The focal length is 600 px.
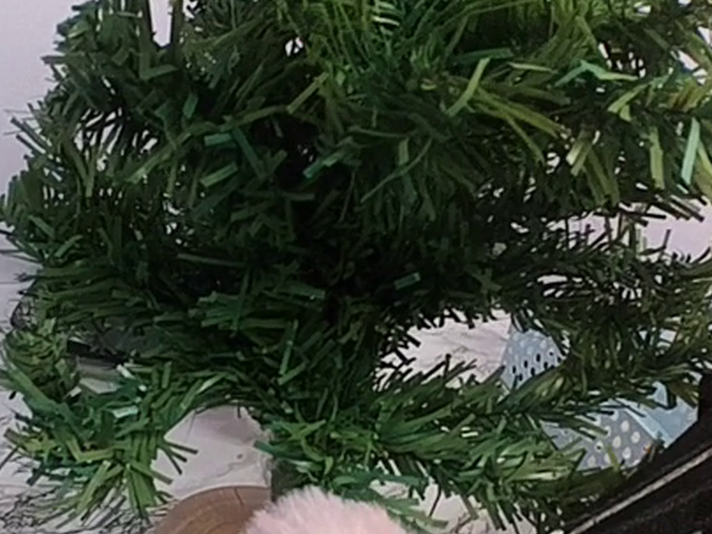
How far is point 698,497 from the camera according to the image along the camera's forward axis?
0.337 ft

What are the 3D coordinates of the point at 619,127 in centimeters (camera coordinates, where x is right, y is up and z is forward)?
(4.7, 2.6, 9.7)

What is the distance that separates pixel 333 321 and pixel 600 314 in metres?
0.088

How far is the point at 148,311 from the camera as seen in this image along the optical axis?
16.6 cm

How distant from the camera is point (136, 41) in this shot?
0.119 m

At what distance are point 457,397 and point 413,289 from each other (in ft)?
0.180

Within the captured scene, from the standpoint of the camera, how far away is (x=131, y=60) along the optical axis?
0.394 feet

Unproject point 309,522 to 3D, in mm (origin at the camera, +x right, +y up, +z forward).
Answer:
(-7, -38, 83)

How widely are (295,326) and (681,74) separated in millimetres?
120

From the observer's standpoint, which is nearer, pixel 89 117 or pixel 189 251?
pixel 89 117

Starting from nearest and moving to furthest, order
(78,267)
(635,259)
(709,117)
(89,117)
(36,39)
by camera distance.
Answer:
(709,117)
(89,117)
(78,267)
(635,259)
(36,39)

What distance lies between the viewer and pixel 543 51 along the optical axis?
3.83 inches

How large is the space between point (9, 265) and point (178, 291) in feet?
1.549

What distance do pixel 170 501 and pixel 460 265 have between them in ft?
0.831

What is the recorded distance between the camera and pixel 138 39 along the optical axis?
0.119m

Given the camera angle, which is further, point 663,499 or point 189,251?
point 189,251

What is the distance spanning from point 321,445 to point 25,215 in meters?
0.110

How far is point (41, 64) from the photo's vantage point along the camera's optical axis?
0.481 meters

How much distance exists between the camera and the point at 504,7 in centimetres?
10.0

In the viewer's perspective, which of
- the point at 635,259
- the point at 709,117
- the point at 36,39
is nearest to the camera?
the point at 709,117

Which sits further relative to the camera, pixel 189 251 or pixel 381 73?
pixel 189 251

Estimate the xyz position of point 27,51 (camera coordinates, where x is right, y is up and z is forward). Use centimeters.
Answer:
(-29.8, 20.6, 46.8)

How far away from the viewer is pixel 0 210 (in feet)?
0.482
